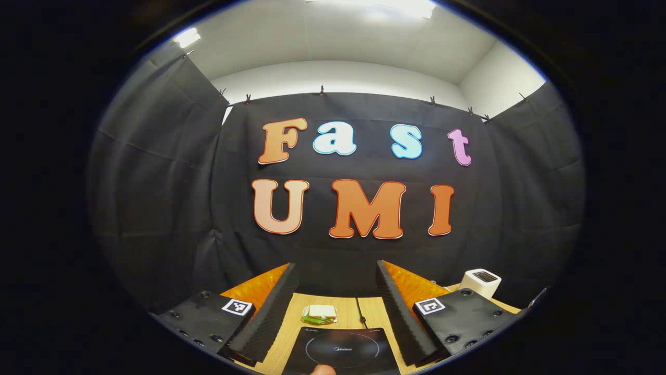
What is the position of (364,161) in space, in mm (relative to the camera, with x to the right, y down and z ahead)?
(157, -151, 825)

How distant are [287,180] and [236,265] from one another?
644 millimetres

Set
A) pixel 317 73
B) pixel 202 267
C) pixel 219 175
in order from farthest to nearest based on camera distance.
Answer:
pixel 317 73, pixel 219 175, pixel 202 267

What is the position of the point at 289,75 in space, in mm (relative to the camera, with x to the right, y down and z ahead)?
(-440, -1299, 1296)

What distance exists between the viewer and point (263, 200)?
2.683 ft

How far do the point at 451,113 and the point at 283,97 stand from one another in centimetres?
119.3

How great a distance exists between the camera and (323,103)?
94.4 cm

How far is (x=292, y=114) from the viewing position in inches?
36.93

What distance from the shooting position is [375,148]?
2.736 ft

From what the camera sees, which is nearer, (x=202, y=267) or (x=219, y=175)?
(x=202, y=267)

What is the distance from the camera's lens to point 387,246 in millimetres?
758

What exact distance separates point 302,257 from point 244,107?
3.933 feet

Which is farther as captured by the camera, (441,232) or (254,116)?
(254,116)

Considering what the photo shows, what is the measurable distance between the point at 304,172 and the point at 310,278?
2.117 ft

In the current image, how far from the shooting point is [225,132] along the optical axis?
2.998ft

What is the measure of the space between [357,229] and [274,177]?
523 millimetres

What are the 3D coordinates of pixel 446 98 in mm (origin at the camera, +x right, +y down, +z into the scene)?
(1181, -1048, 1193)

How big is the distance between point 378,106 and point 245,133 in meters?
0.868

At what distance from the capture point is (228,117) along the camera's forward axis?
94.8cm

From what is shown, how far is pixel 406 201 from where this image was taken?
2.527 feet

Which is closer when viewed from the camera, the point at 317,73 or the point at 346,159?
the point at 346,159

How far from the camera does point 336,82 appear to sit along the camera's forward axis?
1227mm

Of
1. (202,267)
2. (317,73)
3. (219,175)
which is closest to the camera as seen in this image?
(202,267)
